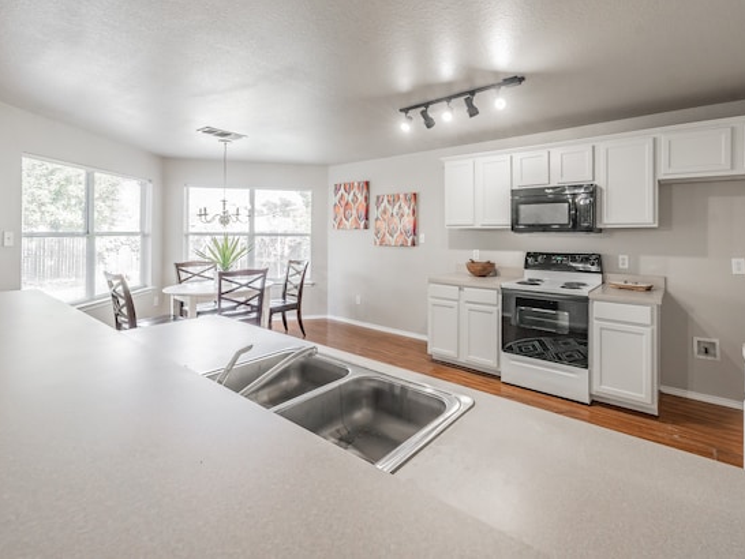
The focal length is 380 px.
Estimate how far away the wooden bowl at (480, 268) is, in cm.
387.9
